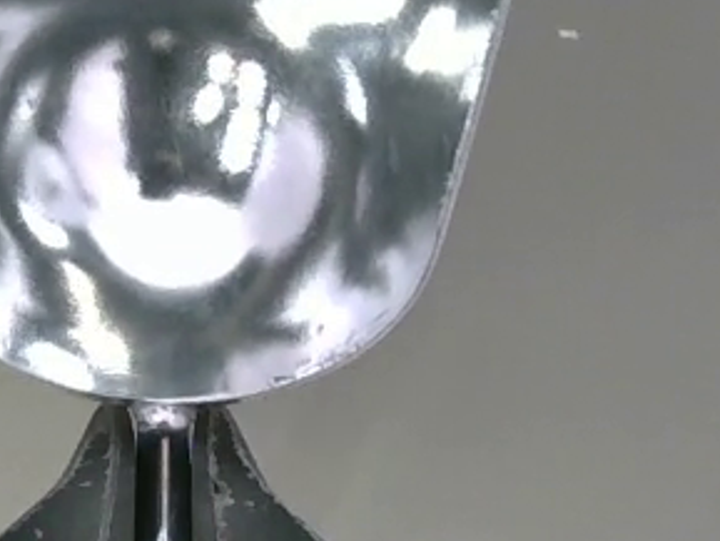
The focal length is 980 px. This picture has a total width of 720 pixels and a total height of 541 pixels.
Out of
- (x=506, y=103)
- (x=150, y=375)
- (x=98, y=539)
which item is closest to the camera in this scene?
(x=98, y=539)

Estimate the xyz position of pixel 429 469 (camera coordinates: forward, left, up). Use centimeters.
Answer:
(18.9, -1.3, -3.8)

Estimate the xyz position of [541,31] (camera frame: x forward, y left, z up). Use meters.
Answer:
(0.158, -0.027, 0.037)

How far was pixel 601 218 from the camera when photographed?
17.3 cm

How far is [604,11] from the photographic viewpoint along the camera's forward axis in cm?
15.8

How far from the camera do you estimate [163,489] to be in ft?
0.350

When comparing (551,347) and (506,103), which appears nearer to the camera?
(506,103)

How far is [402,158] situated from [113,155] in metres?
0.030

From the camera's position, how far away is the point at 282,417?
17.9 cm

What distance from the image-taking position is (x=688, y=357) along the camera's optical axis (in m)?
0.189

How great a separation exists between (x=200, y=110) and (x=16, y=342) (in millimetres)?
34

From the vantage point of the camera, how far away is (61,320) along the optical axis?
0.343ft

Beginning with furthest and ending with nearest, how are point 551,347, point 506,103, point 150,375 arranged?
point 551,347 > point 506,103 > point 150,375

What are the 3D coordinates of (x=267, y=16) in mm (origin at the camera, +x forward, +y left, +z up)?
(94, 9, 24)

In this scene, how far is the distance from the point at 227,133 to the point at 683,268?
10.8cm

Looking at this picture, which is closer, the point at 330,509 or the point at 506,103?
the point at 506,103

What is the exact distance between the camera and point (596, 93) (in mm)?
164

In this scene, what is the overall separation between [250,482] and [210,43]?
48 mm

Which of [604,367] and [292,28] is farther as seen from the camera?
[604,367]

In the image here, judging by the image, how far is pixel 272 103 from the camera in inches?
3.83

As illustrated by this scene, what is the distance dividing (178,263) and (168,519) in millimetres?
27

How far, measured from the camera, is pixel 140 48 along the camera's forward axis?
92 mm
